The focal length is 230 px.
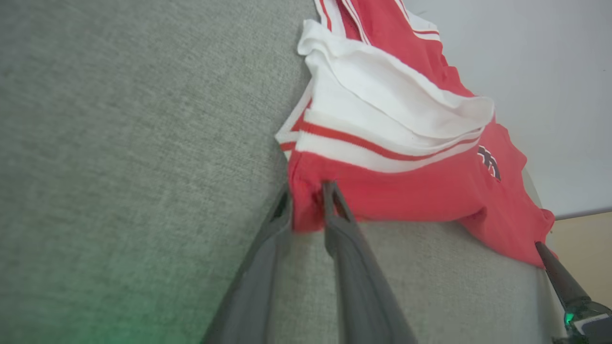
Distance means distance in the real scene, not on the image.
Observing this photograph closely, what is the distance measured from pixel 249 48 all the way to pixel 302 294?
118mm

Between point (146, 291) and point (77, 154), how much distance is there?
0.153 feet

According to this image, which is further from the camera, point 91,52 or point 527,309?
point 527,309

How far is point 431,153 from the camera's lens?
5.31 inches

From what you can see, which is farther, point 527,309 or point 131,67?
point 527,309

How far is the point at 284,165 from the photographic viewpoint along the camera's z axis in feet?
0.347

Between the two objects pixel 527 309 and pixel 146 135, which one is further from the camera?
pixel 527 309

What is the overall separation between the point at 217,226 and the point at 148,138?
0.039m

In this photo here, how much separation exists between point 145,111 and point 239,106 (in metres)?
0.035

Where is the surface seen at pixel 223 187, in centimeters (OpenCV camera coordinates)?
(-3.2, 0.2, 8.8)

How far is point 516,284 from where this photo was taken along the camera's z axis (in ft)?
0.756

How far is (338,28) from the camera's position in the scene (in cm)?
16.0

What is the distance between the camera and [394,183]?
125mm

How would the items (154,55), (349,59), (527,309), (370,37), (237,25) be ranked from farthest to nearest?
1. (527,309)
2. (370,37)
3. (349,59)
4. (237,25)
5. (154,55)

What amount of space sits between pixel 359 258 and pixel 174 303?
2.38 inches

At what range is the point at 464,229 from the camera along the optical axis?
0.622ft

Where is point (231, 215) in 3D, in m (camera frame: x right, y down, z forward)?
(-0.029, 0.012, 0.087)

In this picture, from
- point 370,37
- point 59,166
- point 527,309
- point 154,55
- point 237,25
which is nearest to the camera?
point 59,166

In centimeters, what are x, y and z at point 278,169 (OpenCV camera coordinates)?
(-1.3, -0.6, 10.3)

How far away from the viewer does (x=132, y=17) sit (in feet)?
0.275

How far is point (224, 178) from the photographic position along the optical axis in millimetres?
89

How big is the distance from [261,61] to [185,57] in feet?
0.118

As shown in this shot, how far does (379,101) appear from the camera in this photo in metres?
0.139
